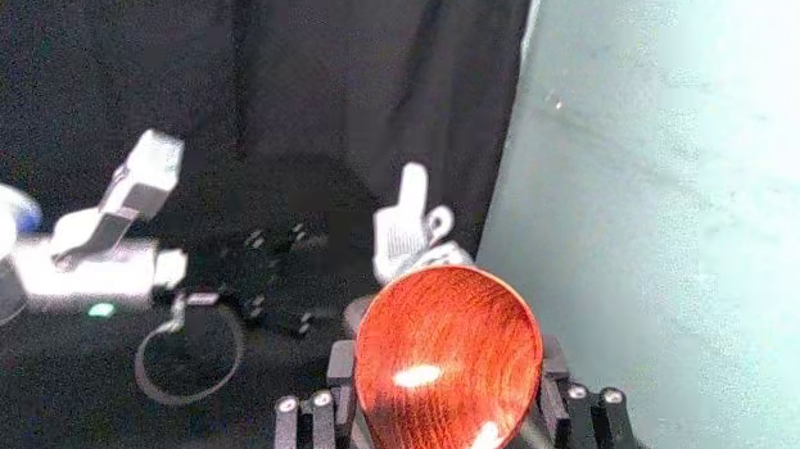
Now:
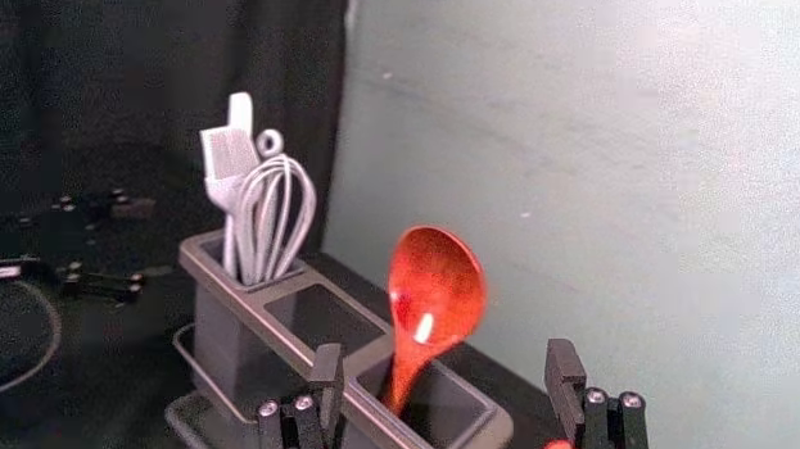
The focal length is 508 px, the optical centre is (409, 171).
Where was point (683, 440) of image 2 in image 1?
out of view
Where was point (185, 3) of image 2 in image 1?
[370, 28]
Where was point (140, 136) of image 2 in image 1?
[320, 147]
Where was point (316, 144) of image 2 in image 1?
[478, 165]
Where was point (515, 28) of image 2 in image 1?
[714, 69]
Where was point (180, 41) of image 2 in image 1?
[362, 63]
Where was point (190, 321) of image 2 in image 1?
hidden
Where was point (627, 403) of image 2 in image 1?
on the gripper
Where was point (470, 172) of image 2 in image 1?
[640, 218]
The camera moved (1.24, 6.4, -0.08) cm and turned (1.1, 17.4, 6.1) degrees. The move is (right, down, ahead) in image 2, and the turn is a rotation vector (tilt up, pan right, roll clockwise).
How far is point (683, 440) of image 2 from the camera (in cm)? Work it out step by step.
Same point in image 1: out of view, so can't triangulate
Estimated depth ≈ 75.1 cm
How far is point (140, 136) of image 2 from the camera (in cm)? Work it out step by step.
Same point in image 1: (320, 147)
Lens distortion: small
With the camera's turn undone = (320, 147) rotated by (-1.1, -17.4, -6.1) degrees = (145, 174)
Disparity in y = 174 - 136 = 38 px
Pixels from centre = 174 - 171 = 3 px
Depth = (focal length × move down - pixels from centre × move ahead) / disparity = (508 × 6.4 - 3 × (-0.08)) / 38 = (3251.2 - (-0.24)) / 38 = 3251.44 / 38 = 85.6 cm
